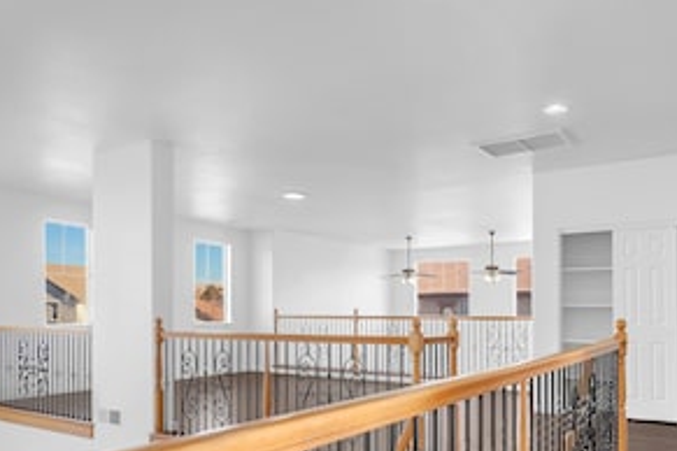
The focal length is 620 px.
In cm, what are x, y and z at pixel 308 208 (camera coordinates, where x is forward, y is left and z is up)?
(902, 42, 18)

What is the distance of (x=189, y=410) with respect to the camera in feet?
20.0

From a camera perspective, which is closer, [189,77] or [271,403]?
[189,77]

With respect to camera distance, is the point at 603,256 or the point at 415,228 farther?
the point at 415,228

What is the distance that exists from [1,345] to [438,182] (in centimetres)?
544

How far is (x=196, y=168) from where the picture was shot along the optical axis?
6.71m

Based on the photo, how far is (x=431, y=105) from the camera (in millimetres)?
4814

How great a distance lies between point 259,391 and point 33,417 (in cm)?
250

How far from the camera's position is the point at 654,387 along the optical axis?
6086mm

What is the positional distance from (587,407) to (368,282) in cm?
1074

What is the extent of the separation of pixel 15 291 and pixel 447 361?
5.24 meters

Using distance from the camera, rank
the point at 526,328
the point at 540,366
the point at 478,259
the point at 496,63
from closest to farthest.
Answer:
the point at 540,366 < the point at 496,63 < the point at 526,328 < the point at 478,259

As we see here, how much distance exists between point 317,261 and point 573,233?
20.4ft

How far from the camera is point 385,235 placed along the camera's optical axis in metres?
12.0

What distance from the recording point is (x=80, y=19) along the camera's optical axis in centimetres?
351

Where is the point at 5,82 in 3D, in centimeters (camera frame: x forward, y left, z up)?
(435, 219, 90)

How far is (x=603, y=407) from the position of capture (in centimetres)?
365

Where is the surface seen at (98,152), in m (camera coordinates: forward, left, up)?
(6.05, 2.24, 0.63)

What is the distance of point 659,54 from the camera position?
12.9 feet

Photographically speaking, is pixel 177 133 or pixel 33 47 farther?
pixel 177 133

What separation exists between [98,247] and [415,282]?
8961 millimetres

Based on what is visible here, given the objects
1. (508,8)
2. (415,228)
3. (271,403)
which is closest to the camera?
(508,8)

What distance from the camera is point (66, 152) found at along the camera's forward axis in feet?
19.7
